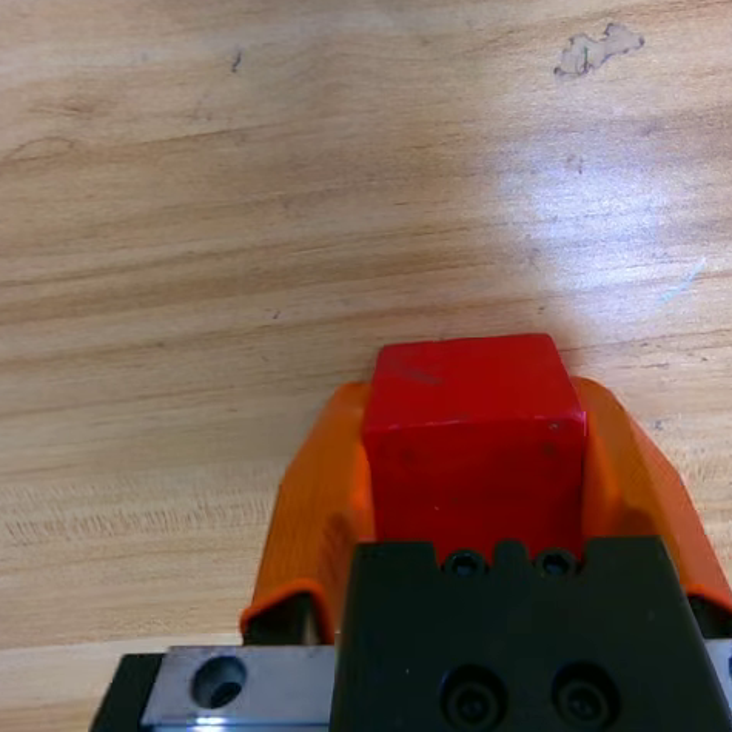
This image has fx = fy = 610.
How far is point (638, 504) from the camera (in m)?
0.096
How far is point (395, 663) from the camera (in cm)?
6.6
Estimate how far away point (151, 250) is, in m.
0.136
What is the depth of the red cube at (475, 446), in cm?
11.0
